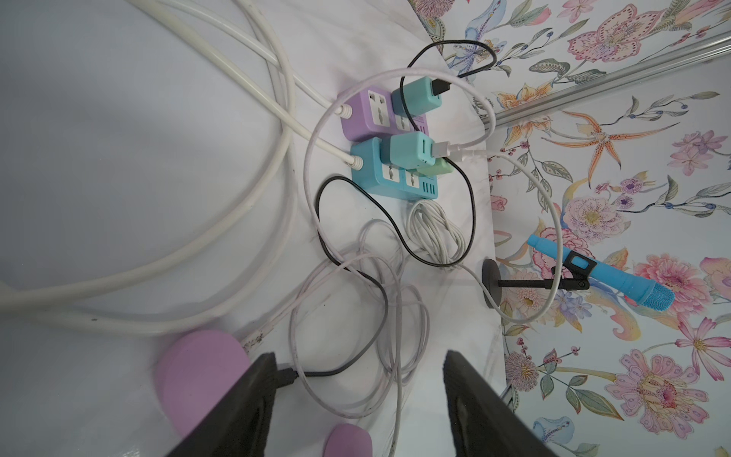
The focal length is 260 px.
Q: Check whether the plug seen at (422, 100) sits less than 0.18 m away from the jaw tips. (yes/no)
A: No
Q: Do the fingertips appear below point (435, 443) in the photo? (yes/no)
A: No
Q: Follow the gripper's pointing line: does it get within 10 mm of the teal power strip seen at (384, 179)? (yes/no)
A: No
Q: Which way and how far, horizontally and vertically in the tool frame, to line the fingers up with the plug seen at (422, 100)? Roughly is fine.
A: 7 cm to the right, 7 cm up
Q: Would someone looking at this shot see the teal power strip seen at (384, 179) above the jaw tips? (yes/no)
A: Yes
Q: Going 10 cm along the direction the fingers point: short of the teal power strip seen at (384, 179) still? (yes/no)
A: Yes
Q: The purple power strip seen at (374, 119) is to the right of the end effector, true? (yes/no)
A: Yes
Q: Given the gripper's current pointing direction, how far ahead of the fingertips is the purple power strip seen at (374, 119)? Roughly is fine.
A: 22 cm
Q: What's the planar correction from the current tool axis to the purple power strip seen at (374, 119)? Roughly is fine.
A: 1 cm to the right, 6 cm up
